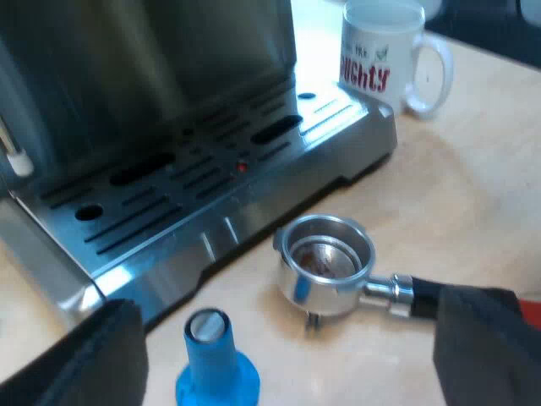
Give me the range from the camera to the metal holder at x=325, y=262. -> Roughly 338 mm
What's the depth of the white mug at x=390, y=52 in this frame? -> Roughly 497 mm
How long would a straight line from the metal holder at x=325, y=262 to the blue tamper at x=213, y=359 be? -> Roughly 104 mm
